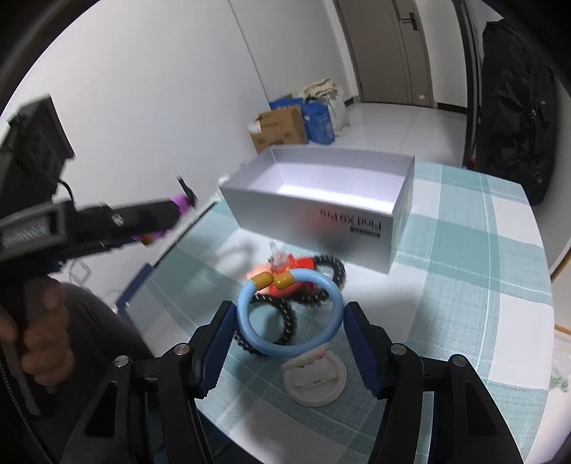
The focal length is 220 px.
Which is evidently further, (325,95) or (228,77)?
(325,95)

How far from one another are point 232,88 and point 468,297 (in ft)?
4.21

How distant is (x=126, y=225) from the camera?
0.09m

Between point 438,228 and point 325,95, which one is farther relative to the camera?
point 325,95

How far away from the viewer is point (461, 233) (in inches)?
6.65

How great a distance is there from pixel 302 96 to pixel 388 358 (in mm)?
1555

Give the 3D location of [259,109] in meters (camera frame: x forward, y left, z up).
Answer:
(1.114, 0.191, 0.827)

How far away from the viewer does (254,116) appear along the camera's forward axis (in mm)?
1115

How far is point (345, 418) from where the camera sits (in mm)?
104

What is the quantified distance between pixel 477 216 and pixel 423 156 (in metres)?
1.10

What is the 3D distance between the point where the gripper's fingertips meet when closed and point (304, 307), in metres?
0.04

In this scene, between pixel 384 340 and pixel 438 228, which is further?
pixel 438 228

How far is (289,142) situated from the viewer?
3.416ft

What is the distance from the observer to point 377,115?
160.4 centimetres

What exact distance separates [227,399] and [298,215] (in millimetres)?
157

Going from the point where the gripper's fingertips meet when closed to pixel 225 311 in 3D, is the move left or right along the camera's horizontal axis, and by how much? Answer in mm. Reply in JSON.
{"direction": "left", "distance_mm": 34}

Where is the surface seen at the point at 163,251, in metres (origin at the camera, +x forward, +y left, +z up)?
(0.929, 0.608, -0.015)

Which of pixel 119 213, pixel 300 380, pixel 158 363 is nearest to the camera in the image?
pixel 158 363

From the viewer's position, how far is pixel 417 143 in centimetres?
112.1

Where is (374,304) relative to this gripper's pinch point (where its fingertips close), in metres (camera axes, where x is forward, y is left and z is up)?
(0.026, -0.062, -0.007)

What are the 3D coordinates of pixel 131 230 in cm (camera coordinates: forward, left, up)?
(9.6, 8.6, 0.9)

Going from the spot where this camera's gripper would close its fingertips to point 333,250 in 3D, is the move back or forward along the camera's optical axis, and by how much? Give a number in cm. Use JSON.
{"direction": "forward", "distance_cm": 6.0}

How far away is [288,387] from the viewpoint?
127mm

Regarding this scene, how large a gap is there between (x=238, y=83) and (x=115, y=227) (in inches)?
49.17

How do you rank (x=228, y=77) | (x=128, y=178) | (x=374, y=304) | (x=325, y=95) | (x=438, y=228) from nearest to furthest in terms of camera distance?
(x=374, y=304) < (x=438, y=228) < (x=128, y=178) < (x=228, y=77) < (x=325, y=95)

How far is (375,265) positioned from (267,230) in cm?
11.7

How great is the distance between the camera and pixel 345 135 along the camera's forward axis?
1.42m
